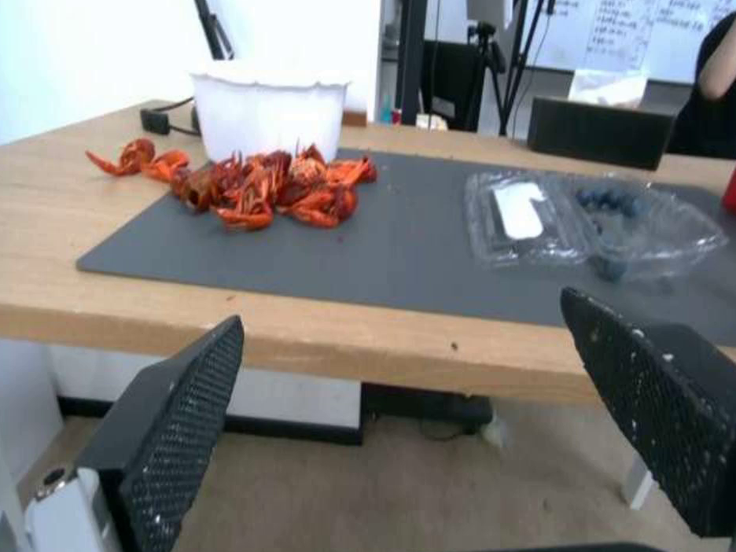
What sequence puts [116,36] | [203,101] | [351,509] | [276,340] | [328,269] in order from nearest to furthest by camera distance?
1. [276,340]
2. [328,269]
3. [203,101]
4. [116,36]
5. [351,509]

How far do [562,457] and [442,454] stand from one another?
0.410 m

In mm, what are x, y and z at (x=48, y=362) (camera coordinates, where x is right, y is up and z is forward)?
(-1049, -212, 1240)

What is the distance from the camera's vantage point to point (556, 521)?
109.1 cm

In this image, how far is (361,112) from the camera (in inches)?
33.33

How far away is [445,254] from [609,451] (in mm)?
1281

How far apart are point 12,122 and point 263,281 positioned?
1.005 metres

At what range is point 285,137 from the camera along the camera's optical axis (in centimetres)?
49.3

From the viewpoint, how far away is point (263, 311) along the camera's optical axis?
0.282 m

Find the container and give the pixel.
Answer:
[596,226]

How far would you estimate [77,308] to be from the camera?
266mm

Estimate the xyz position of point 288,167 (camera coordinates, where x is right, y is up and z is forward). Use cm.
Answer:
(-9.4, 9.8, 46.0)

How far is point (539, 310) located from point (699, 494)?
25.6 centimetres

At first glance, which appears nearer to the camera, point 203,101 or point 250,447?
point 203,101

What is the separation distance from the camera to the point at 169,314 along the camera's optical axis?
0.270 m

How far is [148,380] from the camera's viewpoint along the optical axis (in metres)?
0.085

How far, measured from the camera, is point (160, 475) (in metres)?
0.074

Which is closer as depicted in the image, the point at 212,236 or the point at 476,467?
the point at 212,236
